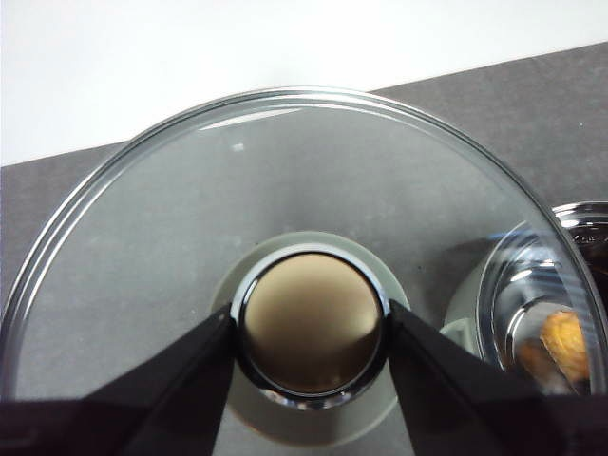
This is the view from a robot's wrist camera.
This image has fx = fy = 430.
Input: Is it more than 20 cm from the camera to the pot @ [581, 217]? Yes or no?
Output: Yes.
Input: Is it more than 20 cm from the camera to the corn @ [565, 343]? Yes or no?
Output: Yes.
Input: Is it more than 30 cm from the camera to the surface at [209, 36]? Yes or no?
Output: Yes.
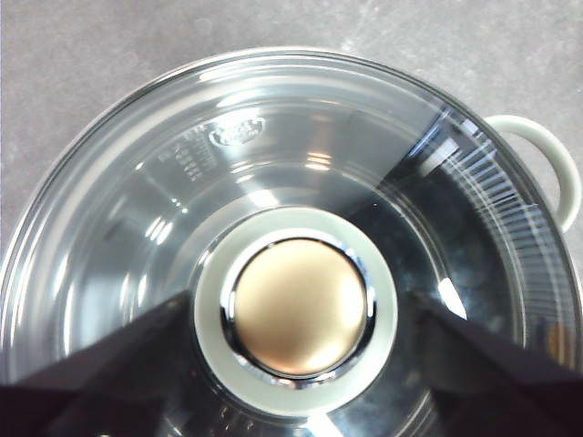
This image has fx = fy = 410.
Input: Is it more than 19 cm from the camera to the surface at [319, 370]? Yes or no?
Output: No.
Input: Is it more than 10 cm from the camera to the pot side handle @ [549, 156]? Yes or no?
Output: Yes.
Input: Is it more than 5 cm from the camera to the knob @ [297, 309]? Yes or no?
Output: Yes.
